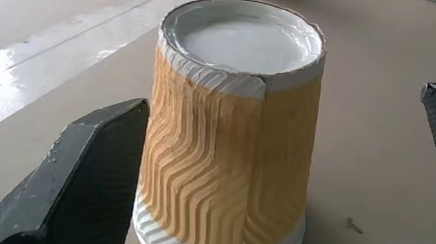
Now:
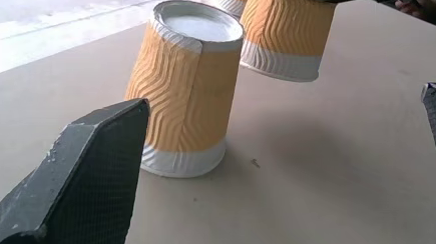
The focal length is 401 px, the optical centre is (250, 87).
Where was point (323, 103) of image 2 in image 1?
[409, 101]
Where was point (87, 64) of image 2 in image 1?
[82, 108]
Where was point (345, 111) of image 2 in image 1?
out of view
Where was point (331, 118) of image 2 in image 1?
hidden
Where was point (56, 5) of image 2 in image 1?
[33, 27]
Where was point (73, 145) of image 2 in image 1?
on the gripper
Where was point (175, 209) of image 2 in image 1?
out of view
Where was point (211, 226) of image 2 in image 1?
out of view
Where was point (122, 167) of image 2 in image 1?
on the gripper
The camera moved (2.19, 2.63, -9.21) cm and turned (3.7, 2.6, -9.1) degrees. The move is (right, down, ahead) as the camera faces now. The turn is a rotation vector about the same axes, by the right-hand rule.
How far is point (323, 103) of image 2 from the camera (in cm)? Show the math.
Match in image 1: (409, 101)
Lens distortion: small
Corrected for the turn = (409, 101) rotated by (-3.7, -2.6, 9.1) degrees = (383, 150)
Shift in x = 383 - 323 = 60 px
Pixels from centre = 383 - 250 = 133 px
Depth = (focal length * move right - pixels from centre * move ahead) / shift = (401 * 2.19 - 133 * (-9.21)) / 60 = (878.19 - (-1224.93)) / 60 = 2103.12 / 60 = 35.1 cm
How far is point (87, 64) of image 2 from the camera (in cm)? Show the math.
Match in image 1: (82, 108)
Lens distortion: small
Corrected for the turn = (82, 108) rotated by (-3.7, -2.6, 9.1) degrees = (56, 106)
Shift in y = 106 - 64 = 42 px
Pixels from centre = 106 - 87 = 19 px
Depth = (focal length * move down - pixels from centre * move ahead) / shift = (401 * 2.63 - 19 * (-9.21)) / 42 = (1054.63 - (-174.99)) / 42 = 1229.62 / 42 = 29.3 cm
